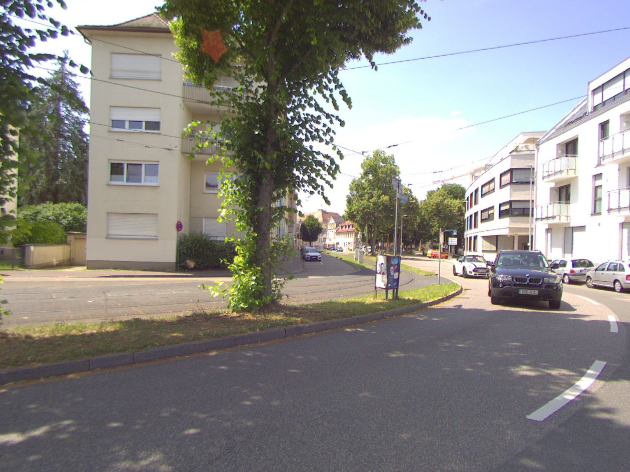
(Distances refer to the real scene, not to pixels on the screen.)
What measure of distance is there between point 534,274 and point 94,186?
75.0 ft

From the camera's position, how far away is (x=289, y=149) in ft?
29.3

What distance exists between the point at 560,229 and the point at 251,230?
94.6ft

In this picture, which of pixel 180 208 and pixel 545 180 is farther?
pixel 545 180

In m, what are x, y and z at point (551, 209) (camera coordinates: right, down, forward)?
(16.96, -1.79, 29.28)

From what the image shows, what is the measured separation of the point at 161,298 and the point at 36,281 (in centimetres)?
653

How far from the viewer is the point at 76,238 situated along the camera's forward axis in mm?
32577

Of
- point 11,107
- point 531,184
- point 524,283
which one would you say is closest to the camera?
point 11,107

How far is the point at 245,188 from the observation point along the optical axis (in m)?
8.93

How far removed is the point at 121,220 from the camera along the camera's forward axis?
23737 millimetres

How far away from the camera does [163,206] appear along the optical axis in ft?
77.8

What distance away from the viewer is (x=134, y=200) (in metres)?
23.6

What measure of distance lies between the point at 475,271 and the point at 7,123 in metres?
24.2

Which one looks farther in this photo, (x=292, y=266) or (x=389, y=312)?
(x=292, y=266)

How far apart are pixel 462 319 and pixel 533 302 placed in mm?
4450

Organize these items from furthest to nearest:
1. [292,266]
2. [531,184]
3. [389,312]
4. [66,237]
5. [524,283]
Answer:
[531,184] → [66,237] → [292,266] → [524,283] → [389,312]

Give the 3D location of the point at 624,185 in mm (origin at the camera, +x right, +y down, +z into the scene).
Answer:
(17861, -2782, 23589)

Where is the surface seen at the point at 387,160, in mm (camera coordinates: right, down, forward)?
(12219, -12187, 68814)

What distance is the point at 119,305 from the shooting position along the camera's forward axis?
34.0 ft

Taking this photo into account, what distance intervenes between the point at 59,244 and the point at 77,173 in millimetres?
14651

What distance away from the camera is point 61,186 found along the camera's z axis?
3948cm

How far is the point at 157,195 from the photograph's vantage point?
2371 cm
